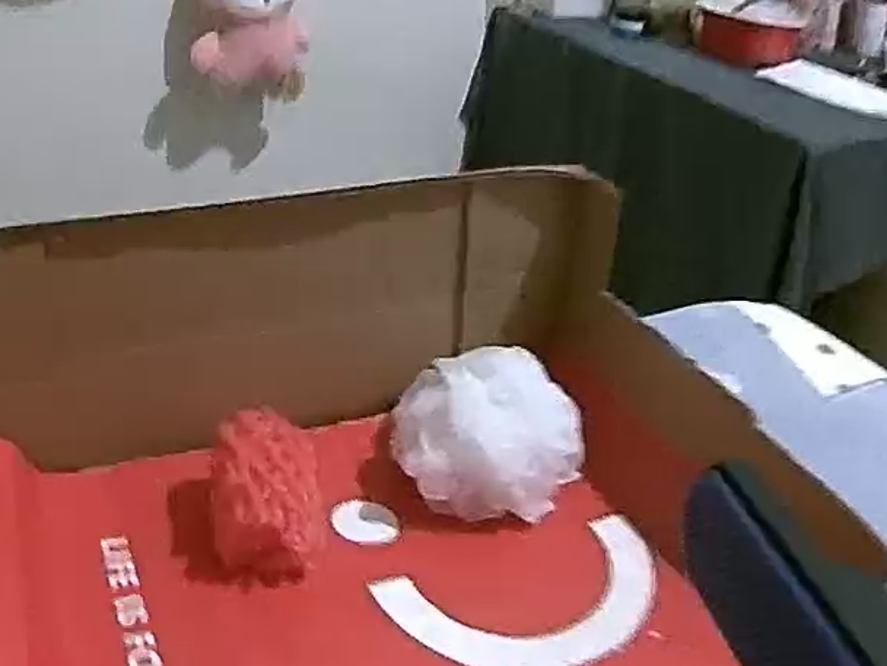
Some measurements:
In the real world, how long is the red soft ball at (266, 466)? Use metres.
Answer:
About 0.077 metres.
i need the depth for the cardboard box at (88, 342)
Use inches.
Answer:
About 16.4 inches.
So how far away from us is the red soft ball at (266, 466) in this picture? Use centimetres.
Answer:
About 37.5 centimetres.
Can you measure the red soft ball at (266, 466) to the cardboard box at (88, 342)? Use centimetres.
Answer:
About 10.7 centimetres.
